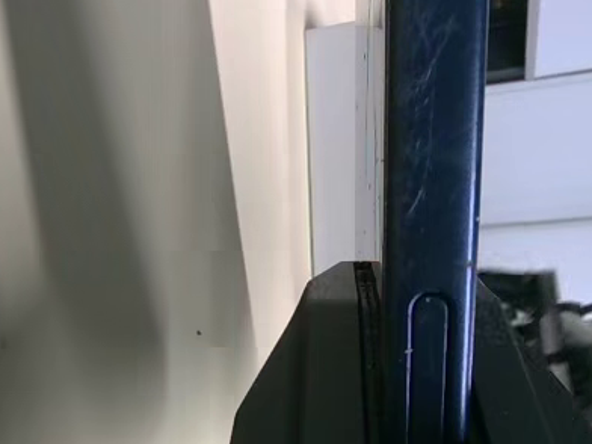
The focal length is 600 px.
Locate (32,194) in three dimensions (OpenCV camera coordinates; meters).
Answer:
(-0.045, -0.005, 0.103)

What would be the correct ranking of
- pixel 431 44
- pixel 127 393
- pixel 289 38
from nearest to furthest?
pixel 431 44
pixel 127 393
pixel 289 38

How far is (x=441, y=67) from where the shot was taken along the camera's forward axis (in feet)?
0.190

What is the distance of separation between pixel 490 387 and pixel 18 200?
7.9 centimetres

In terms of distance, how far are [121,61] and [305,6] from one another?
0.201 meters

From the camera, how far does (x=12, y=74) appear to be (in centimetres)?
10.1

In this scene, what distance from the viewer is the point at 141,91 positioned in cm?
14.3

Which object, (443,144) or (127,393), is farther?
(127,393)

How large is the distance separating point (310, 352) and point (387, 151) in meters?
0.026

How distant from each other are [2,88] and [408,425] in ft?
0.269

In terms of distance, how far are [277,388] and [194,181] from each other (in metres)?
0.105

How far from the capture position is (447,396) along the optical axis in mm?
59

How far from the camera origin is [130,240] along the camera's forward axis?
0.431 ft

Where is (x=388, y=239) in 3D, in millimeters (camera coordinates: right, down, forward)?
(10, 2, 60)

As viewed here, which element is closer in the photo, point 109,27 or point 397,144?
point 397,144

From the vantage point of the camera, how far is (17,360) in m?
0.098

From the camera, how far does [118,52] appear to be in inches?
5.29

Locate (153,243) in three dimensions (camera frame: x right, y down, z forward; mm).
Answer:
(-33, 5, 140)

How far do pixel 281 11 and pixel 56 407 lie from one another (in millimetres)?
209

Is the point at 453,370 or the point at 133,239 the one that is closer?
the point at 453,370

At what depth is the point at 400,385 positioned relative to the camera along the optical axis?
5.9 centimetres

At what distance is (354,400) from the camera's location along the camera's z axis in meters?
0.064

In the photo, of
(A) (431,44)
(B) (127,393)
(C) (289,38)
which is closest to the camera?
(A) (431,44)
